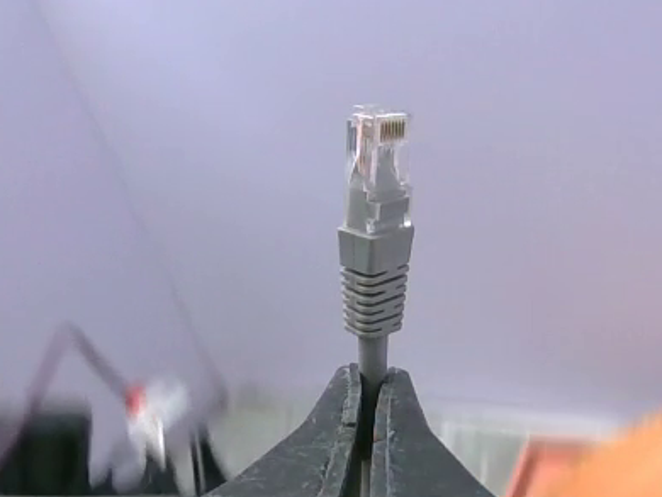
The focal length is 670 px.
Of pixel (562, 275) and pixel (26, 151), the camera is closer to pixel (562, 275).
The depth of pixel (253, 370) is one thousand one hundred forty-nine millimetres.
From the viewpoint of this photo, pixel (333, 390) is one hundred twenty-four millimetres away.
